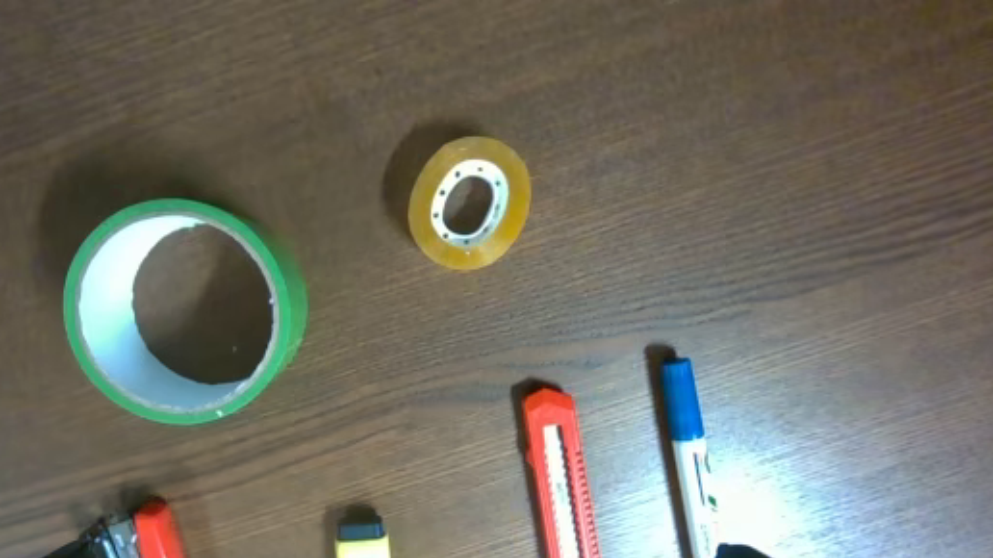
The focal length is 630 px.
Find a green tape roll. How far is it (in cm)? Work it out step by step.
Location: (176, 401)
Endpoints: (92, 235), (265, 385)
Size in the image = sqrt((265 - 92)^2 + (385 - 235)^2) = 229 px
Actual size: about 8.8 cm
Depth = focal length * actual size / size in the image = 630 * 8.8 / 229 = 24.2 cm
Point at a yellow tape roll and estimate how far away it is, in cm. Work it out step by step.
Location: (476, 156)
Endpoints: (423, 250), (517, 156)
Size in the image = sqrt((517 - 423)^2 + (250 - 156)^2) = 133 px
Actual size: about 5.7 cm
Depth = focal length * actual size / size in the image = 630 * 5.7 / 133 = 27.0 cm
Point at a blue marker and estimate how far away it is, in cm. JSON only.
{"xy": [684, 420], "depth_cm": 29.5}
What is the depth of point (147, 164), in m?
0.285
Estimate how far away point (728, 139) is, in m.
0.290
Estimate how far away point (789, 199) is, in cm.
29.4
